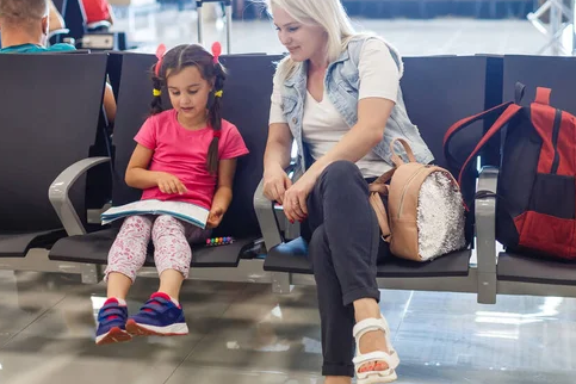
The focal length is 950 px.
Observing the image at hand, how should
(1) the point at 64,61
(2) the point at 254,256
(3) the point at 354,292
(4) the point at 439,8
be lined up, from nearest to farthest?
(3) the point at 354,292 < (2) the point at 254,256 < (1) the point at 64,61 < (4) the point at 439,8

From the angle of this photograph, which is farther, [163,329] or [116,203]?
[116,203]

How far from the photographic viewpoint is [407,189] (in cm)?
232

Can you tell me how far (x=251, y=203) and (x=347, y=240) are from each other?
78 centimetres

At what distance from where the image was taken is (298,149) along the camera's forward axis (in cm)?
267

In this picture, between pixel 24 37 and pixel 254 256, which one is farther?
pixel 24 37

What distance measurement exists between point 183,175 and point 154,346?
0.51m

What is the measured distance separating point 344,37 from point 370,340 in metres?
0.93

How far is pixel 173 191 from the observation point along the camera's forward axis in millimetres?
2707

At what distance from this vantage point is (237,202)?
289 cm

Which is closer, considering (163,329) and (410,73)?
(163,329)

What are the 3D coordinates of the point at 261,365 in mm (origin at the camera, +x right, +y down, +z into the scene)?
(-73, 484, 2642)

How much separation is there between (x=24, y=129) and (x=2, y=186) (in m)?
0.20

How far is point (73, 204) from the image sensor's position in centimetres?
300

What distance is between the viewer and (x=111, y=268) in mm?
2462

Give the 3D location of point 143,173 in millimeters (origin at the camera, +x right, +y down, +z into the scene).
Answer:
(-427, -55, 2802)

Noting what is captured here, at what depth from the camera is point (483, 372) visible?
2569 mm

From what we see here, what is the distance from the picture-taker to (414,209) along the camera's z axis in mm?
2306

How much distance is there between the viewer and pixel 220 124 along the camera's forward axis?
9.34 feet

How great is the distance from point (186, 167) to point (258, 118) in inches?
11.5

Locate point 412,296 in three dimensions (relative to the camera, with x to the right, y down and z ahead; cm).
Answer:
(42, 36, 323)

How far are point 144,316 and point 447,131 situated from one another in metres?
0.98

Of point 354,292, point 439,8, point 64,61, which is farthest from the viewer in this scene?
point 439,8
